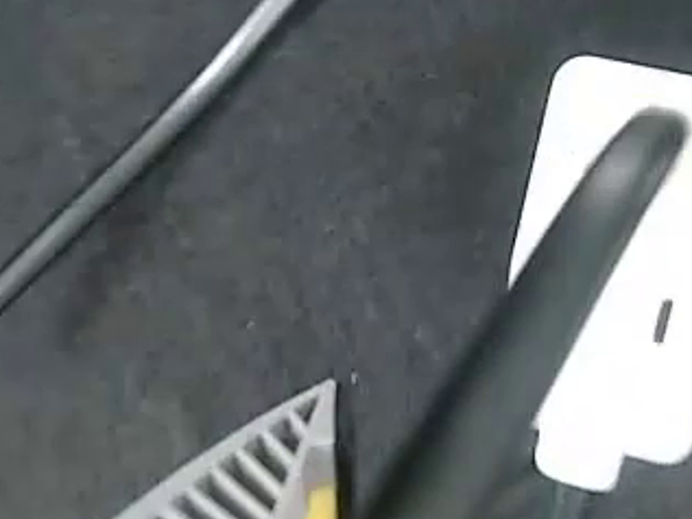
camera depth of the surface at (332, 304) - 16 cm
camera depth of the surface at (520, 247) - 14 cm
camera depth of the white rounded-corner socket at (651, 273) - 13 cm
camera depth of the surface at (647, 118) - 12 cm
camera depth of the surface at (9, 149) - 17 cm
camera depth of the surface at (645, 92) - 13 cm
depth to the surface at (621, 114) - 13 cm
